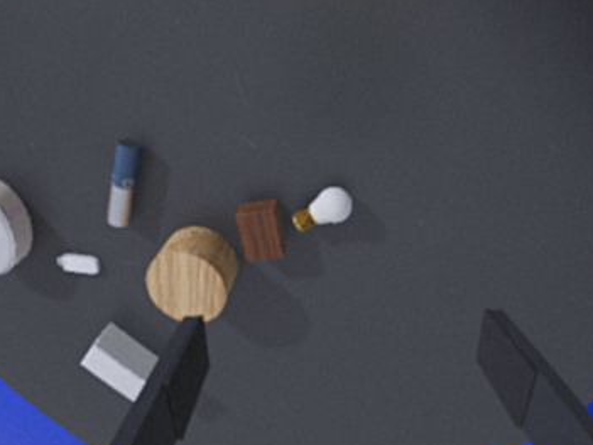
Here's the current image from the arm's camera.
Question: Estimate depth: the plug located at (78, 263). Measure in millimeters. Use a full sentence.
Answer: From the lens, the plug located at (78, 263) is about 345 mm away.

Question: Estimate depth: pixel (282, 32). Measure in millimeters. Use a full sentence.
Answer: From the lens, pixel (282, 32) is about 260 mm away.

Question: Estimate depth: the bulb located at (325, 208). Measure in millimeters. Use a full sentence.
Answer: From the lens, the bulb located at (325, 208) is about 285 mm away.

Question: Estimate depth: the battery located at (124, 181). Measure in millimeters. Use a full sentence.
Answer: From the lens, the battery located at (124, 181) is about 295 mm away.

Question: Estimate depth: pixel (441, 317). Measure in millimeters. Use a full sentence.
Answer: From the lens, pixel (441, 317) is about 341 mm away.

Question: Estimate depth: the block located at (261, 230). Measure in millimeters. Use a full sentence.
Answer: From the lens, the block located at (261, 230) is about 298 mm away.

